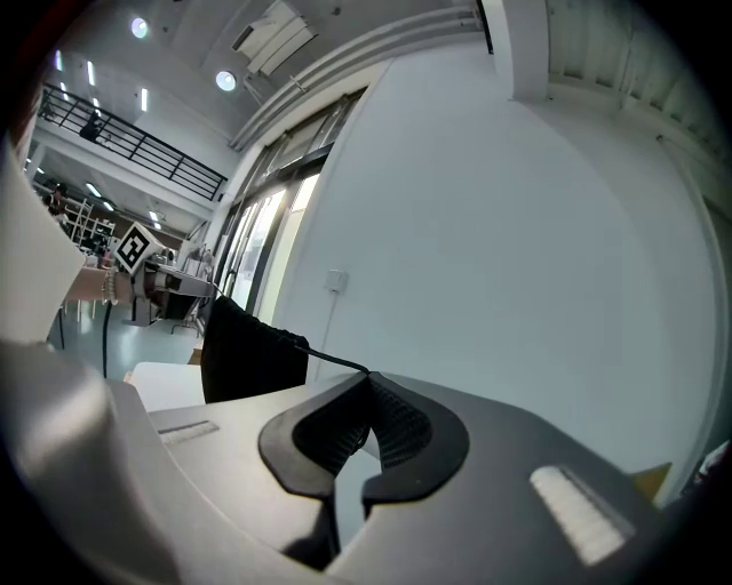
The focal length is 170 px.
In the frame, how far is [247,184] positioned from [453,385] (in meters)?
5.021

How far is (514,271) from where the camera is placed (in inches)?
16.59

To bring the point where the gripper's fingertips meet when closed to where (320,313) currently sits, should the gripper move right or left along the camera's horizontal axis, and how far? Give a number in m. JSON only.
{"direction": "left", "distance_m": 0.195}

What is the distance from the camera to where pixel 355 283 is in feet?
2.235

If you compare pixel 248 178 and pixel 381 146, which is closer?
pixel 381 146

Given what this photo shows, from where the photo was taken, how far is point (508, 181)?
467mm

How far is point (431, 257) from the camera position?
0.556m

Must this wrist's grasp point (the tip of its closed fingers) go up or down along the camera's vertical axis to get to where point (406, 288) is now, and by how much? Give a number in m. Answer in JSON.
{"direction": "up", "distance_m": 0.050}

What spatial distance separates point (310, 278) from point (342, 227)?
28.7cm

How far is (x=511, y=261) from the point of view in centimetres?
42.9

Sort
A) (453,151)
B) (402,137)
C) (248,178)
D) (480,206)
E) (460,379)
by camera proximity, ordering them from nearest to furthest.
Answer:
1. (460,379)
2. (480,206)
3. (453,151)
4. (402,137)
5. (248,178)

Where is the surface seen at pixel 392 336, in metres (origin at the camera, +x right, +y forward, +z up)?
(0.085, 0.558, -0.163)

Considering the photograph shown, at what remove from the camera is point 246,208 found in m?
2.723

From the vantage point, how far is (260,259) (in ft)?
5.695

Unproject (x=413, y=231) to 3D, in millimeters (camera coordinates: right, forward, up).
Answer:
(171, 611, 210)

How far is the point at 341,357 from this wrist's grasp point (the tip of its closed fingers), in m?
0.573

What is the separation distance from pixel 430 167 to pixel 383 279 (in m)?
0.539

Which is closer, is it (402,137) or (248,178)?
(402,137)

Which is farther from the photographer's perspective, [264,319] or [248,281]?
[248,281]

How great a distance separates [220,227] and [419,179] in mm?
4667

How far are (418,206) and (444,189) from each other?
0.126m

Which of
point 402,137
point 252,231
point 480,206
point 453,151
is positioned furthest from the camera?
point 252,231

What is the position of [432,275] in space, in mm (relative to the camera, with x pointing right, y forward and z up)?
(214, 540, 39)

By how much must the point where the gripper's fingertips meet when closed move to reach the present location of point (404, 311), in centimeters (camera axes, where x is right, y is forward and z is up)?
(13.0, 45.4, -2.5)

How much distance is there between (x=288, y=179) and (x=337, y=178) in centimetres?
164.2

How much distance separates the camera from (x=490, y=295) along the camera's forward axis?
444 millimetres

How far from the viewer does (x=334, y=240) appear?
79.4cm
